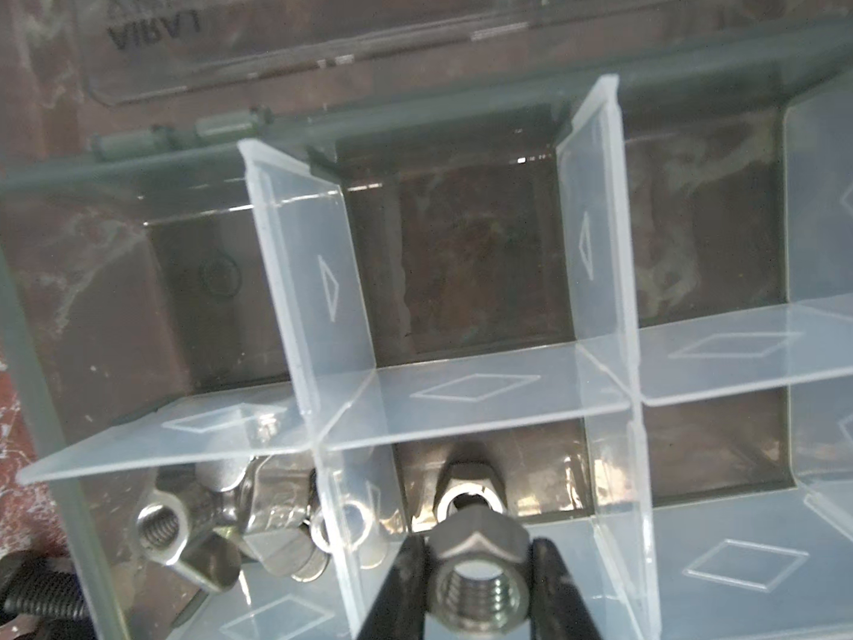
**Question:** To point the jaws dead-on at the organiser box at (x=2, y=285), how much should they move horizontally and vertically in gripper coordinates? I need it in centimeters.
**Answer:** 11.6 cm left, then 5.1 cm up

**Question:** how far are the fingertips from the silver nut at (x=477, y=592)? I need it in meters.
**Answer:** 0.008 m

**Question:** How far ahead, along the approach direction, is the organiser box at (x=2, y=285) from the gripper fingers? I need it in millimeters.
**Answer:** 29 mm

